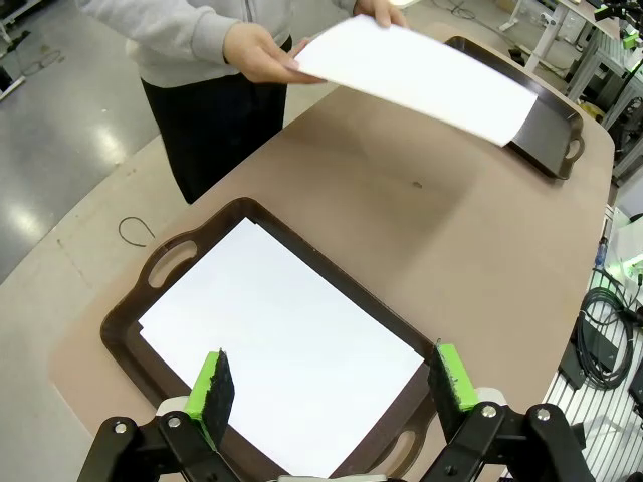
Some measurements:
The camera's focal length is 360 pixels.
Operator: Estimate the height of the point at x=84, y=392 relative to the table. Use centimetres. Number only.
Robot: 0.0
